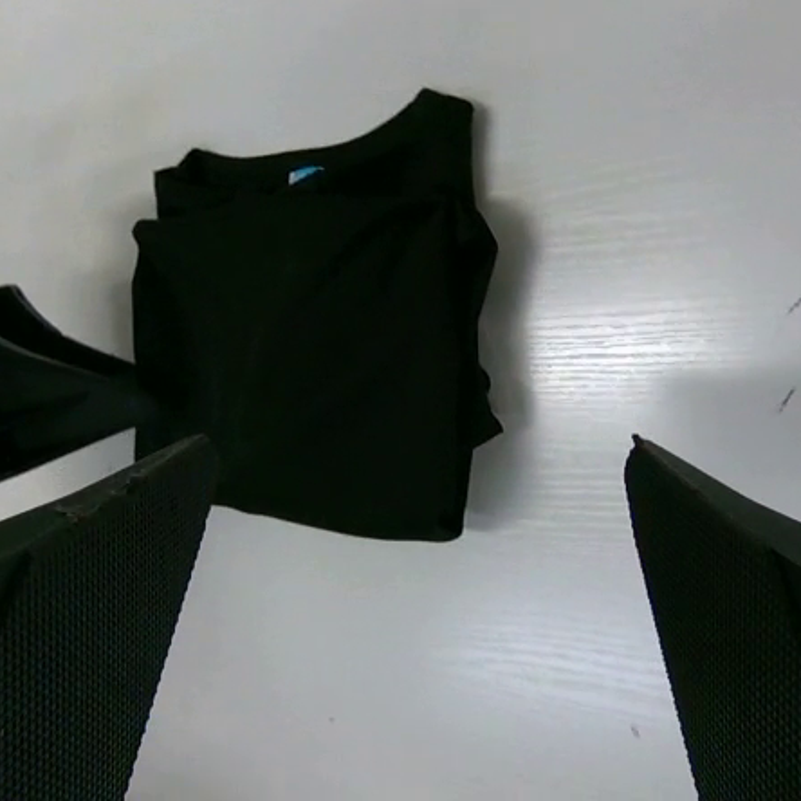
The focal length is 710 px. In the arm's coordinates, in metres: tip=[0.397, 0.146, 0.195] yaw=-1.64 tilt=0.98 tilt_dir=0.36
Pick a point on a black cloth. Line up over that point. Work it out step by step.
Black cloth: at (311, 282)
Going straight down, the gripper lands at: (651, 405)
Gap right in the picture ≈ -0.162 m
Gap up in the picture ≈ 0.057 m
Picture right, in the arm's axes = (cos(yaw), sin(yaw)) = (cos(-1.64), sin(-1.64)) = (-0.069, -0.998)
Picture up, in the arm's axes = (-sin(yaw), cos(yaw)) = (0.998, -0.069)
Move = gap right · picture right + gap up · picture up = -0.162 · (-0.069, -0.998) + 0.057 · (0.998, -0.069) = (0.068, 0.158) m
Target = tip + move = (0.397, 0.146) + (0.068, 0.158) = (0.465, 0.304) m
Length of the move = √(0.068² + 0.158²) = 0.172 m
Already lined up (within 0.02 m)? 0.172 ≥ 0.02, so no
